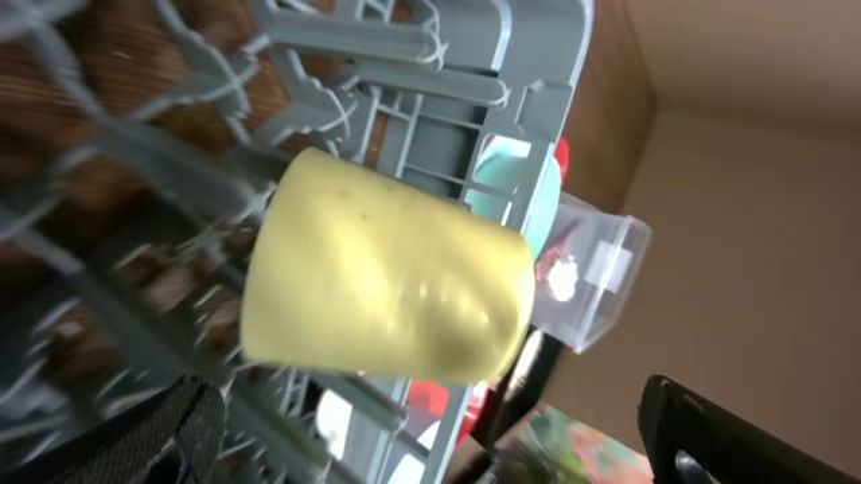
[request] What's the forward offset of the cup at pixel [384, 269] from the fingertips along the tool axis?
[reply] 40 millimetres more.
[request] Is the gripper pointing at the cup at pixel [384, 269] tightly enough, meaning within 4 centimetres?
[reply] yes
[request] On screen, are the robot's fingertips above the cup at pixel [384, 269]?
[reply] No.
